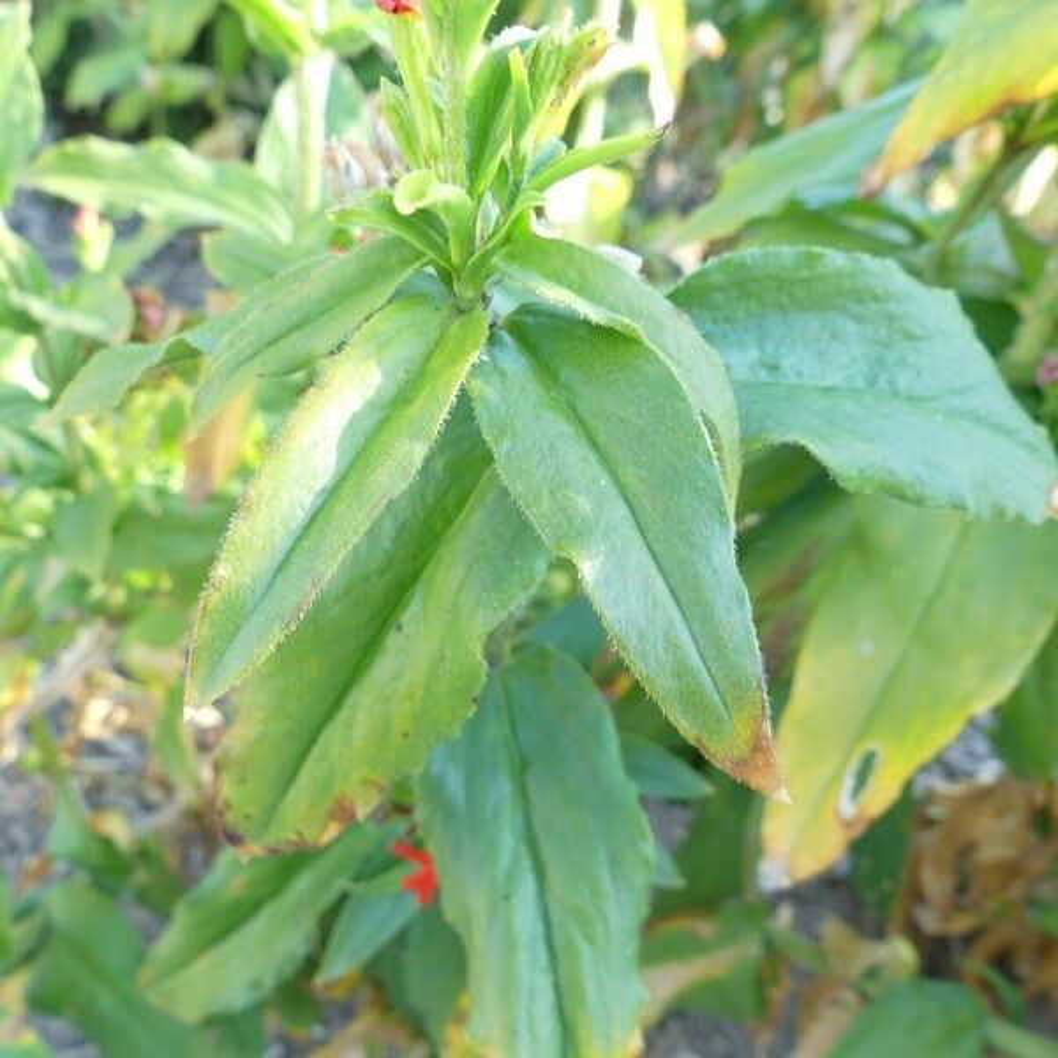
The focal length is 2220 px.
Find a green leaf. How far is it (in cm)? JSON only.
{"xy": [632, 522], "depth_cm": 36.2}
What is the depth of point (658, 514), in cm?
36.2
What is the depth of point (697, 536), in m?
0.359
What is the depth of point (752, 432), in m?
0.414
